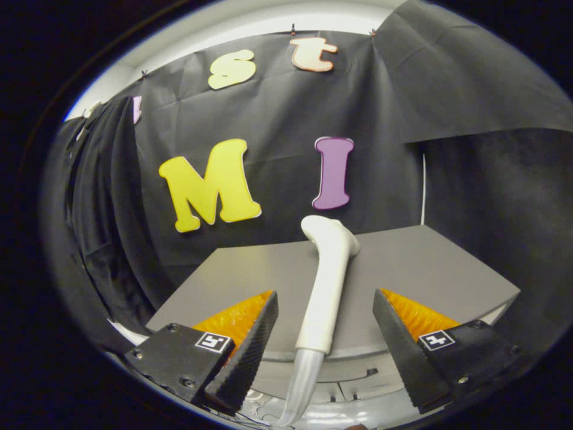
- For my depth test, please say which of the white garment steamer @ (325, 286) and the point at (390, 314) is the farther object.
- the white garment steamer @ (325, 286)
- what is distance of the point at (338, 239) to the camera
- 28.2 centimeters
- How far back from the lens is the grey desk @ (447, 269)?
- 21.5 centimeters
